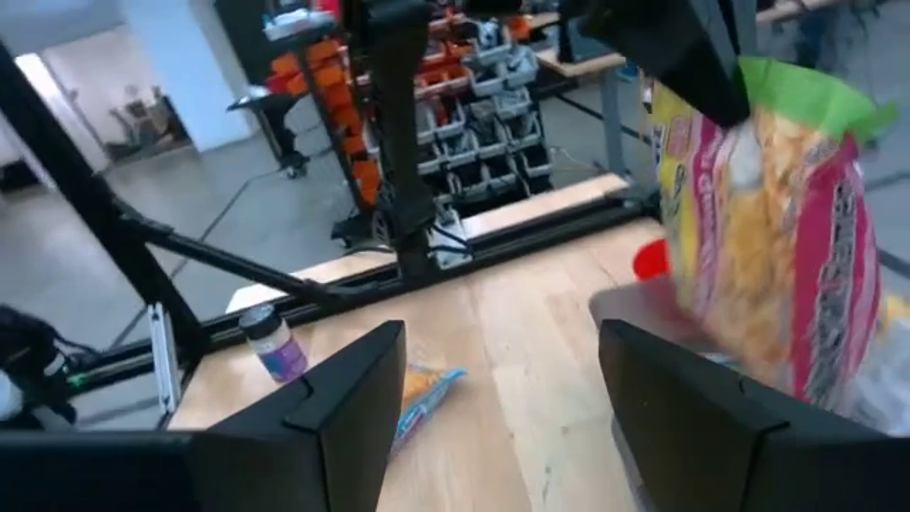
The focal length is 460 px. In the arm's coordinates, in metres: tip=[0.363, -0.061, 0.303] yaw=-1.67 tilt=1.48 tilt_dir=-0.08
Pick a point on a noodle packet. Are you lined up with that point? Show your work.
Noodle packet: pixel (762, 201)
Spot straight below the gripper: below the picture
Error right in the picture ≈ 0.095 m
Error up in the picture ≈ 0.061 m
Picture right, in the arm's axes = (cos(yaw), sin(yaw)) = (cos(-1.67), sin(-1.67)) = (-0.099, -0.995)
Picture up, in the arm's axes = (-sin(yaw), cos(yaw)) = (0.995, -0.099)
Move = error right × picture right + error up × picture up = 0.095 × (-0.099, -0.995) + 0.061 × (0.995, -0.099) = (0.051, -0.101) m
Goal = tip + move = (0.363, -0.061) + (0.051, -0.101) = (0.414, -0.162) m
Distance to move = √(0.051² + (-0.101)²) = 0.113 m
Lined up (within 0.02 m)? 0.113 ≥ 0.02, so no
